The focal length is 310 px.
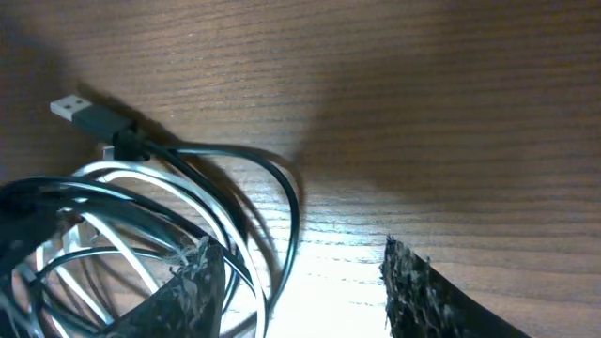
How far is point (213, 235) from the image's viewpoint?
0.145 m

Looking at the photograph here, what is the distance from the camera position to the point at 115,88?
0.478ft

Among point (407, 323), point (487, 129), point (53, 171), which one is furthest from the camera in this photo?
point (53, 171)

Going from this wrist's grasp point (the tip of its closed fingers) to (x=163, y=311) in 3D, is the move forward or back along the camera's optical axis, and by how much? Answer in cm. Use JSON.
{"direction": "back", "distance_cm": 3.5}

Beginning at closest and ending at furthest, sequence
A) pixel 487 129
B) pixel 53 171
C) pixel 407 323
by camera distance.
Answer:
pixel 407 323, pixel 487 129, pixel 53 171

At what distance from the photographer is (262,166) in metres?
0.138

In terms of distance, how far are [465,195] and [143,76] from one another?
0.503 feet

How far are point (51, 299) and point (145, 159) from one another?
0.101 metres

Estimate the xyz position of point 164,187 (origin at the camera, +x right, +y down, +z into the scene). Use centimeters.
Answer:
(-6.2, 0.9, 14.1)

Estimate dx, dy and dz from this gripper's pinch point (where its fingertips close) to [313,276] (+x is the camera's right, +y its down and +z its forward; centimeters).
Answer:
(0.7, 1.5, 4.6)

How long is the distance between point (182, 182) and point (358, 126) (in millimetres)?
82

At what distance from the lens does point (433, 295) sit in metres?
0.066

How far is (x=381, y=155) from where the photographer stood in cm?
12.9

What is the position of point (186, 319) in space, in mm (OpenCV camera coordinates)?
(-23, 32, 63)

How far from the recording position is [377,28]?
0.405 ft

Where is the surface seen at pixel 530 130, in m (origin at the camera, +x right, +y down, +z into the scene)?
(0.092, -0.014, 0.119)

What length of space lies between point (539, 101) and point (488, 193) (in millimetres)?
40

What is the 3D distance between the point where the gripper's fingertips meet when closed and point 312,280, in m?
0.050

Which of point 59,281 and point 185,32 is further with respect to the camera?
point 59,281

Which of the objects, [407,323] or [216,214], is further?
[216,214]

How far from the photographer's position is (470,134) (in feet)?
0.402

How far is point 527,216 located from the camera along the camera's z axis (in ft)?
0.402

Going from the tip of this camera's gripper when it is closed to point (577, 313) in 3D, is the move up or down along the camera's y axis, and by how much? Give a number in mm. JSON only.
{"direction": "down", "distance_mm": 25}

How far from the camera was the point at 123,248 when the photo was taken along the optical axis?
0.142 meters

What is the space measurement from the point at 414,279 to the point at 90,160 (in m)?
0.157

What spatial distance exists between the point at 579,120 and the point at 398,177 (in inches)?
2.77

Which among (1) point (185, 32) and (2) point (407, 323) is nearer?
(2) point (407, 323)
